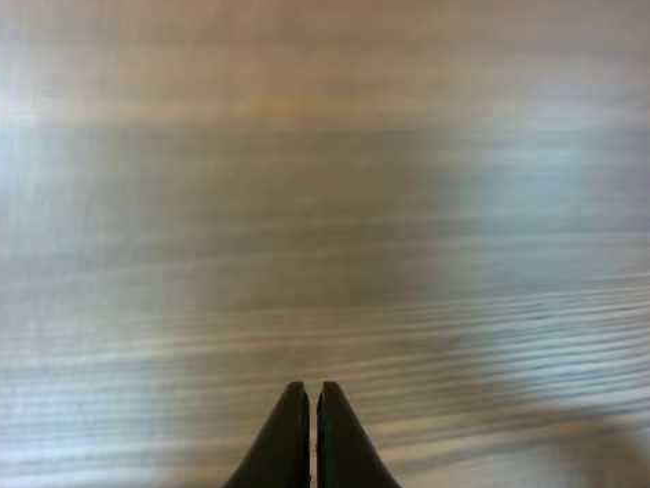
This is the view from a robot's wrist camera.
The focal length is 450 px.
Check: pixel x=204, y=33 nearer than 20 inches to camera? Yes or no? Yes
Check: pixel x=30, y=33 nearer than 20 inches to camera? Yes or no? Yes
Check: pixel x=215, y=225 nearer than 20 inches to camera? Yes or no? Yes
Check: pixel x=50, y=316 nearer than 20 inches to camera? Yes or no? Yes
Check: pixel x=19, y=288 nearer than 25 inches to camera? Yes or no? Yes
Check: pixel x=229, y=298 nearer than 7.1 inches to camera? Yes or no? No
